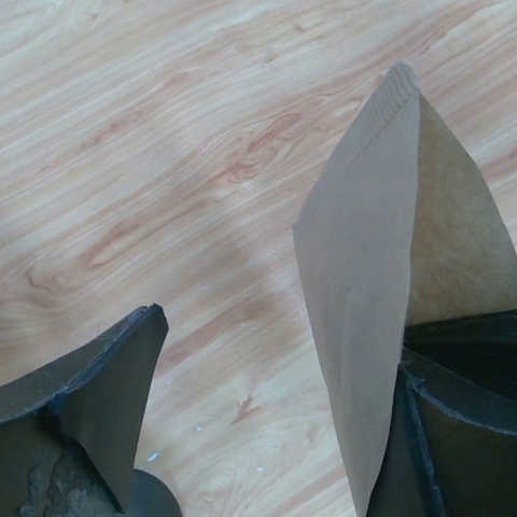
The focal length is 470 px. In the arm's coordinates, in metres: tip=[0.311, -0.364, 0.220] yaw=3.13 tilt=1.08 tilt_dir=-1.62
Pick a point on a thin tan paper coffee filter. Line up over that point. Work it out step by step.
Thin tan paper coffee filter: at (404, 250)
Spot straight below the gripper: (223, 335)
Offset right in the picture: about 0.027 m
Offset up in the picture: about 0.010 m
Picture right, in the arm's axes = (cos(yaw), sin(yaw)) = (cos(3.13), sin(3.13)) = (-1.000, 0.012)
Picture up, in the arm's axes = (-sin(yaw), cos(yaw)) = (-0.012, -1.000)
Move = offset right * picture right + offset up * picture up = 0.027 * (-1.000, 0.012) + 0.010 * (-0.012, -1.000) = (-0.027, -0.010) m
New position = tip + move = (0.311, -0.364) + (-0.027, -0.010) = (0.284, -0.374) m
Distance to move = sqrt((-0.027)^2 + (-0.010)^2) = 0.029 m
Lined up before the move (within 0.02 m)? 0.029 >= 0.02, so no
